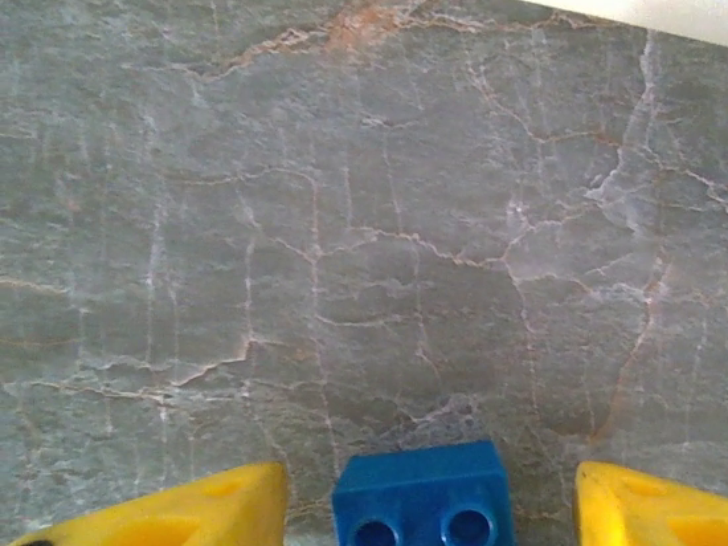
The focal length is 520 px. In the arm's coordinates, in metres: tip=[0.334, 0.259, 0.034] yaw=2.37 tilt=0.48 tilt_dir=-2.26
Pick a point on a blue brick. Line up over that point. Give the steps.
Blue brick: pixel (428, 529)
Spot straight below the gripper: (430, 487)
Gap right in the image ~ 0.000 m
Gap up in the image ~ -0.006 m
Image right, in the arm's axes = (cos(yaw), sin(yaw)) = (cos(2.37), sin(2.37)) = (-0.717, 0.697)
Image up, in the arm's axes = (-sin(yaw), cos(yaw)) = (-0.697, -0.717)
Move = gap right * image right + gap up * image up = 0.000 * (-0.717, 0.697) + (-0.006) * (-0.697, -0.717) = (0.004, 0.004) m
Goal = tip + move = (0.334, 0.259) + (0.004, 0.004) = (0.338, 0.263) m
Length of the move = sqrt(0.004**2 + 0.004**2) = 0.006 m
Lined up to begin with (within 0.02 m)? 0.006 < 0.02, so yes
